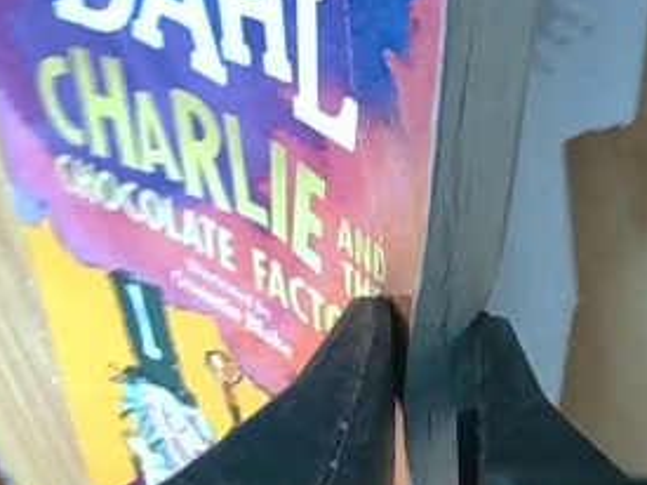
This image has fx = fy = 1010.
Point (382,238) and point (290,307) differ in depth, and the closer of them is point (382,238).
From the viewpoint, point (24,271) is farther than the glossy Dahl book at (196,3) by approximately 5.0 inches.
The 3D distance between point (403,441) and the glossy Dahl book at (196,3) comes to 2.9 inches.
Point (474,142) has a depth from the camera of 5.0 inches.
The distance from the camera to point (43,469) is 12.2 inches.
